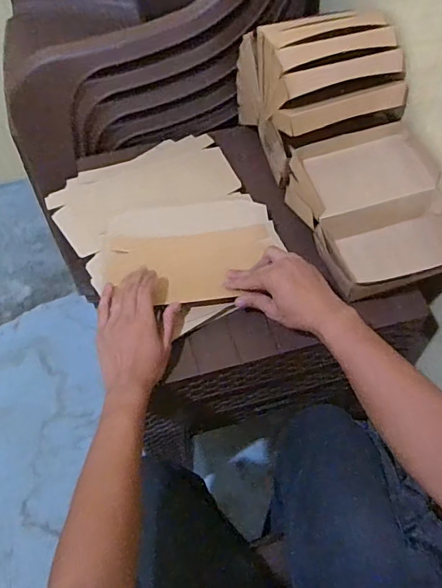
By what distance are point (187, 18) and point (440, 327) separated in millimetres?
647

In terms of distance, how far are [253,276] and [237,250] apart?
11.4 centimetres

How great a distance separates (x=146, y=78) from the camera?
0.823 meters

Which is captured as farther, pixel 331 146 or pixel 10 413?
pixel 10 413

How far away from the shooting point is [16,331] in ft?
4.448

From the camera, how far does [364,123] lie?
0.722m

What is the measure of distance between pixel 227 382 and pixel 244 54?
511 millimetres

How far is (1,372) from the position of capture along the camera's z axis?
50.51 inches

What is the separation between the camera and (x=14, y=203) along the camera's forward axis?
1.586m

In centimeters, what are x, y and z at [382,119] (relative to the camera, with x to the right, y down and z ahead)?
(24.5, -26.4, 72.1)

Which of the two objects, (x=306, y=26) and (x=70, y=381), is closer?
(x=306, y=26)

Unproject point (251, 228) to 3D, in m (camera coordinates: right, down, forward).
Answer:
(0.046, -0.098, 0.705)

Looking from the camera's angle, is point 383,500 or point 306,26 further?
point 306,26

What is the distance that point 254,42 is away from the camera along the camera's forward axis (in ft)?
2.356

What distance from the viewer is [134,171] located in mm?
791

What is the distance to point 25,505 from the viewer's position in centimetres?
109.3

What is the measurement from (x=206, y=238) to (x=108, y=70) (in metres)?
0.340

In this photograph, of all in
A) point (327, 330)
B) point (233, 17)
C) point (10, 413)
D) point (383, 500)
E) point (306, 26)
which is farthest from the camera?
point (10, 413)

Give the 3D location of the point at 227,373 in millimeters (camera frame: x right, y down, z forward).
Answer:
(9, 111, 652)

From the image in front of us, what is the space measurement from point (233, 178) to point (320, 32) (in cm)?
23.4

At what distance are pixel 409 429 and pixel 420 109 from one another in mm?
462

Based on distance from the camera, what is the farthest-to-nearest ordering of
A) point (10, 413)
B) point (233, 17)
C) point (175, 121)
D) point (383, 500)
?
1. point (10, 413)
2. point (175, 121)
3. point (233, 17)
4. point (383, 500)

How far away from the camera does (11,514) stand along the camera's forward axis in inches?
42.52
